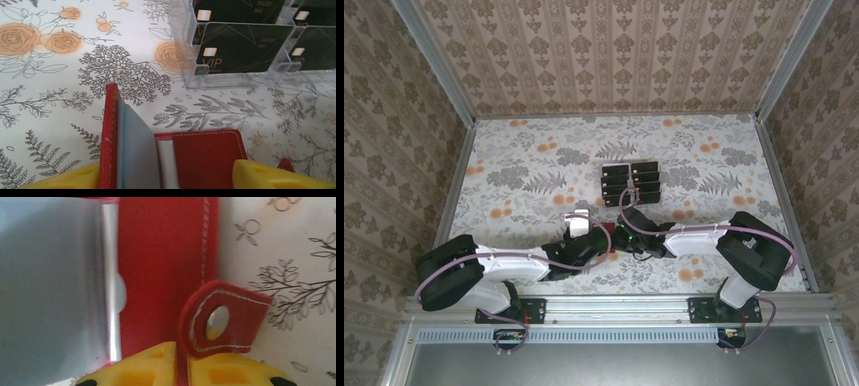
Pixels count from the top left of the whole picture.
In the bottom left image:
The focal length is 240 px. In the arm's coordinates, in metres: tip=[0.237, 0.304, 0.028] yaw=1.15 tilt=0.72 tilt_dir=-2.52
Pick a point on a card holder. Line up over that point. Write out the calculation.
Card holder: pixel (162, 249)
Spot straight below the gripper: (203, 338)
Offset right in the picture ≈ -0.017 m
Offset up in the picture ≈ 0.040 m
Picture right, in the arm's axes = (cos(yaw), sin(yaw)) = (cos(1.15), sin(1.15)) = (0.408, 0.913)
Picture up, in the arm's axes = (-sin(yaw), cos(yaw)) = (-0.913, 0.408)
Move = offset right * picture right + offset up * picture up = -0.017 * (0.408, 0.913) + 0.040 * (-0.913, 0.408) = (-0.043, 0.001) m
New position = tip + move = (0.237, 0.304) + (-0.043, 0.001) = (0.194, 0.305) m
Length of the move = sqrt((-0.043)^2 + 0.001^2) = 0.043 m
Lined up to begin with (within 0.02 m)? 0.043 >= 0.02, so no
